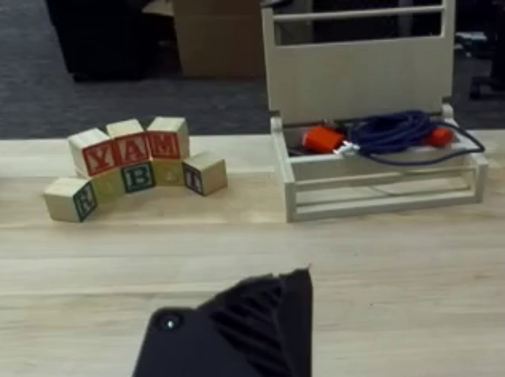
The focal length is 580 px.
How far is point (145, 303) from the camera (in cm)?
44.0
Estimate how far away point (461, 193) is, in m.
0.535
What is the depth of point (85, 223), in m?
0.528
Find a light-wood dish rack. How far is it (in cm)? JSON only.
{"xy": [336, 81], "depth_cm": 56.7}
